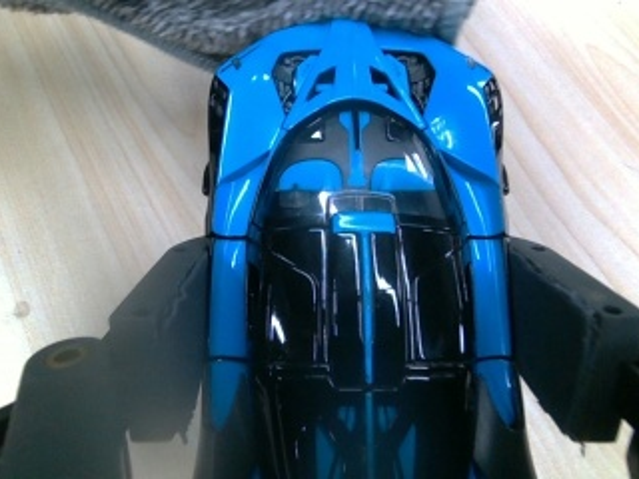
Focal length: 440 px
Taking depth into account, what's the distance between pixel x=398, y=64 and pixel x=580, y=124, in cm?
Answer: 14.2 cm.
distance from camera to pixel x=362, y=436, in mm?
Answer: 75 mm.
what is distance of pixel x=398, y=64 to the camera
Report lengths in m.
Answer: 0.090 m.
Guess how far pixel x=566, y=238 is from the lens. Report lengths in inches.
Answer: 6.9 in.
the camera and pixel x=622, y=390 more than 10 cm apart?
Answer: No.
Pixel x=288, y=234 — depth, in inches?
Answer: 3.1 in.
